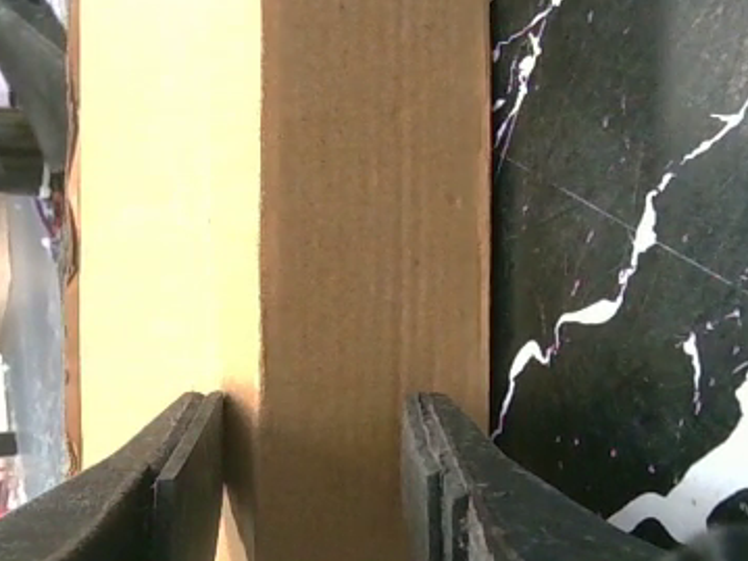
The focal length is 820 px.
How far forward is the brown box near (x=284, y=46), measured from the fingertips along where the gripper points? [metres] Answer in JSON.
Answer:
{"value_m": 0.038}
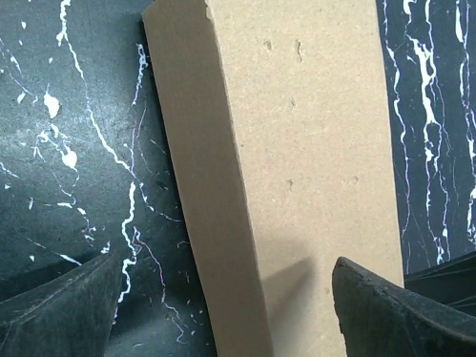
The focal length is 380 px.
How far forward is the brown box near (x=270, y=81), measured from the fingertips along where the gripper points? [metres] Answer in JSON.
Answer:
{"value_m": 0.047}
